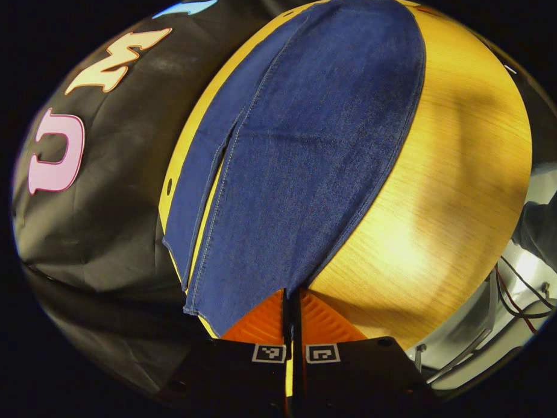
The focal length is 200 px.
(1) In three-dimensional space, how far apart are the spot at column 195, row 274 and the spot at column 235, row 308, in cm? Answer in a sentence.
Solution: The real-world distance between the spot at column 195, row 274 and the spot at column 235, row 308 is approximately 11.0 cm.
(2) If I'm looking through this camera, how far away is the spot at column 253, row 280, in cm? Answer in a sentence.
Solution: The camera sees the spot at column 253, row 280 at a depth of 17.7 cm.
(3) In this picture, how far from the camera is the spot at column 235, row 308, in cm? Answer in a sentence.
Solution: Seen from the camera, the spot at column 235, row 308 lies at a depth of 19.1 cm.
(4) Which one is less deep in the scene, the spot at column 249, row 198 or the spot at column 402, row 341? Answer in a sentence.
Solution: Comparing how far the spot at column 249, row 198 and the spot at column 402, row 341 are from the camera, the nearer is the spot at column 402, row 341.
(5) The spot at column 195, row 274: less than 40 cm from camera? Write 1 for yes and 0 for no.
Solution: 1
